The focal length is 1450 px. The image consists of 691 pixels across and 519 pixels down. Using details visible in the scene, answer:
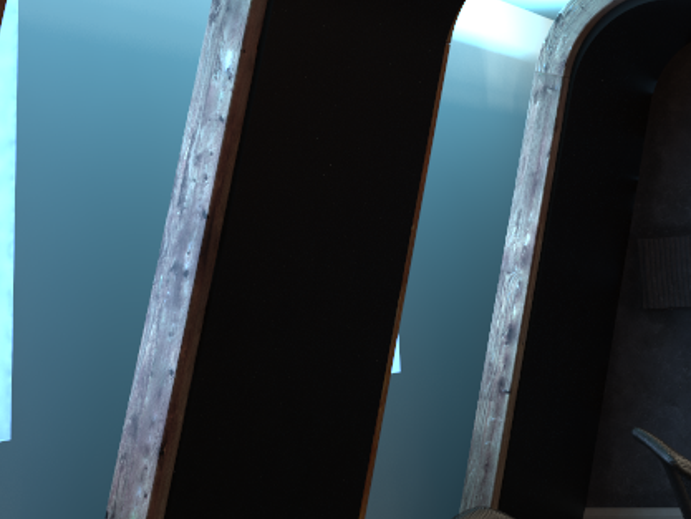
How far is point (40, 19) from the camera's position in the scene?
6176mm

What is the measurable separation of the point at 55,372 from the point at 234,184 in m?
1.22

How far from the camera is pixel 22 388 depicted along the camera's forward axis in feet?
19.9

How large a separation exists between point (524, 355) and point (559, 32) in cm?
184

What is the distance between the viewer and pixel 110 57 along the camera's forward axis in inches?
259

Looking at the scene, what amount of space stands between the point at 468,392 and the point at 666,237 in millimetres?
1627

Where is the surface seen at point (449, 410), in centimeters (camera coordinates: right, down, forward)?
(66, 91, 949)

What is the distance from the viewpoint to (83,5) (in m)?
6.42

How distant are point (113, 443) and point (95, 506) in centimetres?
26

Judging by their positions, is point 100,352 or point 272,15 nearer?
point 272,15

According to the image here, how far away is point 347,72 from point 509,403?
119 inches

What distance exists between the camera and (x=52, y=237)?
6.23 metres

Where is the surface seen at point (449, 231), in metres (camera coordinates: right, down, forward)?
(0.67, -0.18, 9.65)

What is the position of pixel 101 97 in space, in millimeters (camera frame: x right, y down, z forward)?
(-1074, -708, 6526)

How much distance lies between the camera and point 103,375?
6.52 m

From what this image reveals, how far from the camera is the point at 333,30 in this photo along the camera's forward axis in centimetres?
594

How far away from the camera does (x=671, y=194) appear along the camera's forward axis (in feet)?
31.8

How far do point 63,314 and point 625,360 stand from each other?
4687 millimetres

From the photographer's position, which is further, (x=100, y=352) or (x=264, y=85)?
(x=100, y=352)

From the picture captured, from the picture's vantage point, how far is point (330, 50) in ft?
19.5
